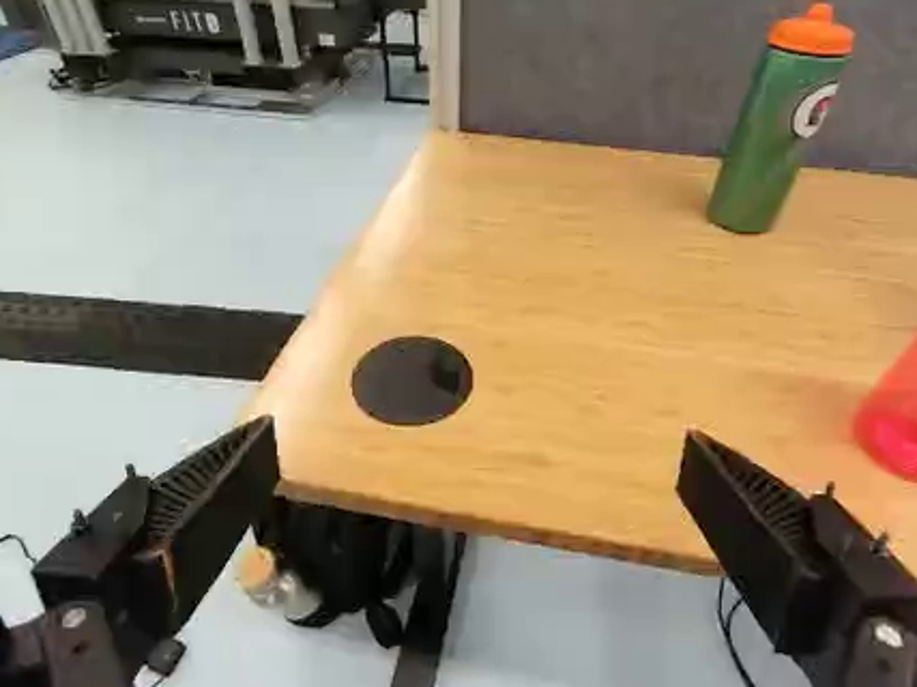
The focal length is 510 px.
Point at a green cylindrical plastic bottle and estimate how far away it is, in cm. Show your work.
Position in the image: (808, 52)
Edges: (743, 103), (815, 130)
Size in the image = sqrt((815 - 743)**2 + (130 - 103)**2) = 77 px
True size ~ 7.3 cm
Distance from the camera = focal length * true size / size in the image = 510 * 7.3 / 77 = 48.4 cm
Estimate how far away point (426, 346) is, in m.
0.43
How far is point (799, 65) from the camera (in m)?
0.46
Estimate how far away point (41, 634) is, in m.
0.10
